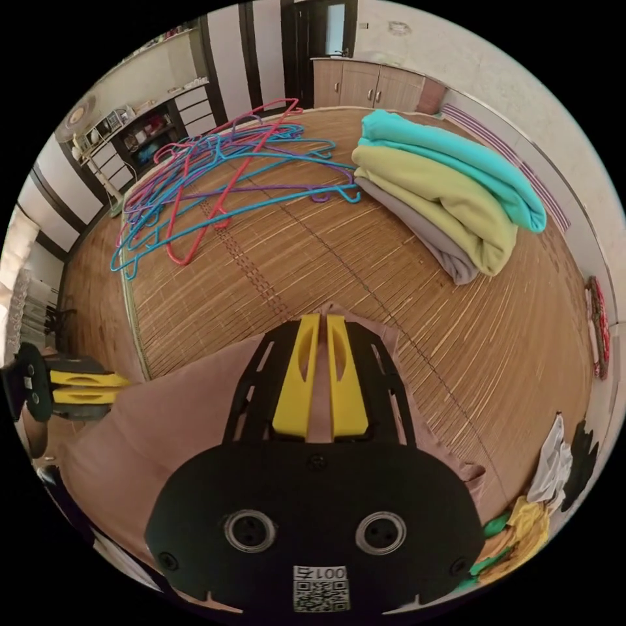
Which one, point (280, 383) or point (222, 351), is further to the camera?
point (222, 351)

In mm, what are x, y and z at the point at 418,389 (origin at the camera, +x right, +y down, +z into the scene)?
(108, 74, 164)

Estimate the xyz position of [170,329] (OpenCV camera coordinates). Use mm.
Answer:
(-168, 13, 173)

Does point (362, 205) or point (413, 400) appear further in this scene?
point (362, 205)

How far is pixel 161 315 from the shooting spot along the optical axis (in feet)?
0.584

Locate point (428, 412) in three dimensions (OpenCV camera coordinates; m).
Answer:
(0.120, 0.099, 0.157)

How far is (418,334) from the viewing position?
0.181m

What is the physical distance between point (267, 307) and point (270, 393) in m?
0.125

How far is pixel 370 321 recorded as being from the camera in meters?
0.181

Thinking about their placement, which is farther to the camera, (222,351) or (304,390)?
(222,351)

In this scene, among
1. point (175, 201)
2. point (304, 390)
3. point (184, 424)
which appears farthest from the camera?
point (175, 201)

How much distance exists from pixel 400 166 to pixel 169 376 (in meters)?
0.357

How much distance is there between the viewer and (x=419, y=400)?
16.1 cm

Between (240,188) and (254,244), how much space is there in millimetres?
112

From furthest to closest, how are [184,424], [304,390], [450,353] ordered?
[450,353]
[184,424]
[304,390]

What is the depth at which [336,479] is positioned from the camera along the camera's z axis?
0.129 ft

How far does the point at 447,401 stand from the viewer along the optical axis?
0.161 m

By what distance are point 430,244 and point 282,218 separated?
0.664 feet

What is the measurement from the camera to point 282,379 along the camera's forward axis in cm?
7.5

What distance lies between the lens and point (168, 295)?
0.186m

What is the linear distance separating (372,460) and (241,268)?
0.209 m

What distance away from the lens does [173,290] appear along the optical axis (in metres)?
0.188

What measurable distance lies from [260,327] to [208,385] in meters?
0.079
